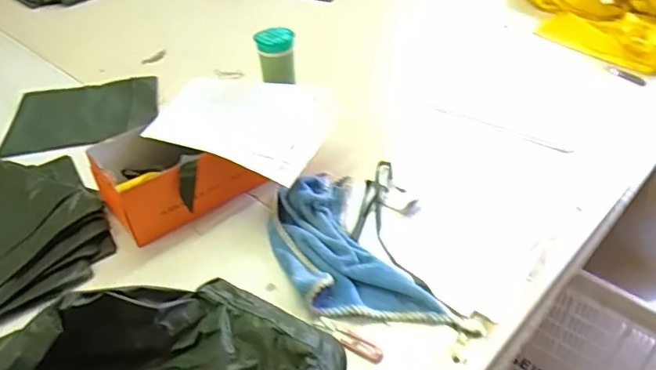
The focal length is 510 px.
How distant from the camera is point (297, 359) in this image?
0.596 metres

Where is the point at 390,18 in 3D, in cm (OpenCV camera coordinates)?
(19.8, -52.9, 161.5)

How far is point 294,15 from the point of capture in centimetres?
166.7

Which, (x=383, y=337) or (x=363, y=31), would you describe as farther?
(x=363, y=31)

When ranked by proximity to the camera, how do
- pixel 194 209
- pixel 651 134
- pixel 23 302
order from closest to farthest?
pixel 23 302 → pixel 194 209 → pixel 651 134

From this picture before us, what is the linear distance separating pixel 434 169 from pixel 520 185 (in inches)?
6.09

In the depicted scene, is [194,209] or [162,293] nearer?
[162,293]

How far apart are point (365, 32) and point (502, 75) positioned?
455mm

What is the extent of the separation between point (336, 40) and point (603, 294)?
999mm

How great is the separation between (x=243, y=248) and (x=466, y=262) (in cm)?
34.9

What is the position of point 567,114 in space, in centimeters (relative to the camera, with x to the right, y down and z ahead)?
(53.6, -15.9, 114.0)

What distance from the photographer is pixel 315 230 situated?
0.796 meters

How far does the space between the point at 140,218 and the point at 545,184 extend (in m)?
0.705

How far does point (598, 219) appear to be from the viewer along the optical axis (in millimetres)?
851

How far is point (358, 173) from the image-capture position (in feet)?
3.031

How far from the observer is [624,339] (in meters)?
1.296

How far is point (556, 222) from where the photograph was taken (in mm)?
846

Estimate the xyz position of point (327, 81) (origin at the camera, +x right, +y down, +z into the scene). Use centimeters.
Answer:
(-0.1, -26.1, 128.8)

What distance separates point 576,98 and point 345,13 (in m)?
0.795

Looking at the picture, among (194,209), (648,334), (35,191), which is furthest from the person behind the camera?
(648,334)

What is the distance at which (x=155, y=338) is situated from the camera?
0.623 m

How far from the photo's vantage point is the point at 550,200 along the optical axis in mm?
892
